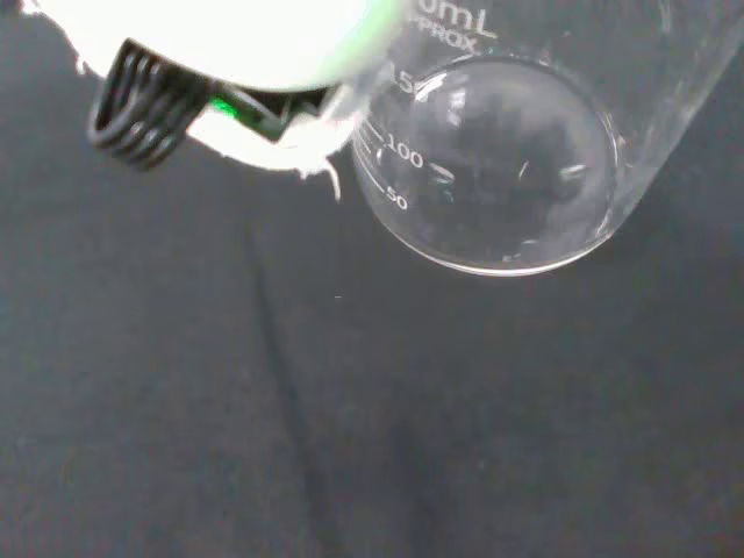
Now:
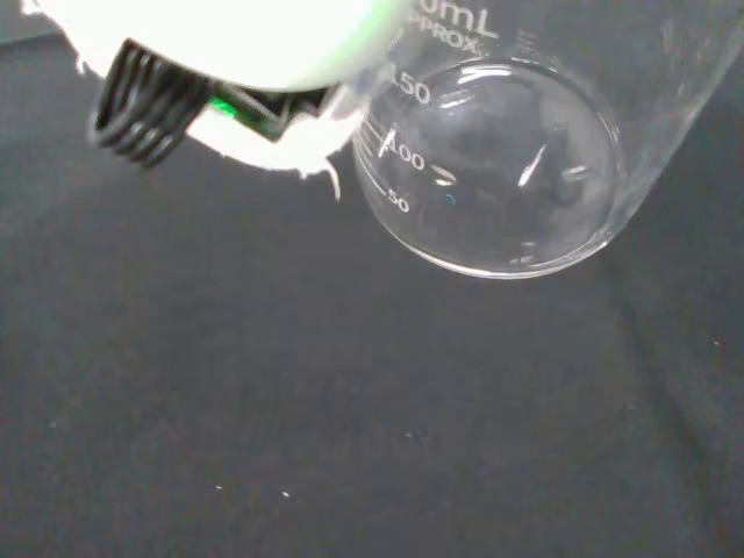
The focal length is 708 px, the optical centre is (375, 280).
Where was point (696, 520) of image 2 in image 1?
[290, 475]
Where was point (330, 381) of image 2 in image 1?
out of view
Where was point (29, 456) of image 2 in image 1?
out of view
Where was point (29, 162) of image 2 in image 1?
out of view
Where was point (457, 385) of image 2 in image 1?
[76, 379]
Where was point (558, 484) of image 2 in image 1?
[160, 463]
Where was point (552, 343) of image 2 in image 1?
[181, 321]
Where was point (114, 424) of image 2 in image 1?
out of view
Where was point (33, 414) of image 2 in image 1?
out of view
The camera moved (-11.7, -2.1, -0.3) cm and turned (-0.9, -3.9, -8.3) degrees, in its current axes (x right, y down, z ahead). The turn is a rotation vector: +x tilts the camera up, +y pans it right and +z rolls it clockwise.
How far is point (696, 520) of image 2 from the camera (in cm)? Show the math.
In image 1: (290, 475)
Lens distortion: small
With the camera's turn undone = (290, 475) rotated by (0.9, 3.9, 8.3) degrees = (313, 451)
Parallax in x = 313 - 696 = -383 px
Pixels from centre = 313 - 375 = -62 px
Depth = (focal length * move right - pixels from centre * move ahead) / parallax = (708 * (-11.7) - (-62) * (-0.3)) / (-383) = (-8283.6 - 18.6) / (-383) = -8302.2 / (-383) = 21.7 cm
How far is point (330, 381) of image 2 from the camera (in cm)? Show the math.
In image 1: out of view, so can't triangulate
Depth by eye ~ 25.7 cm
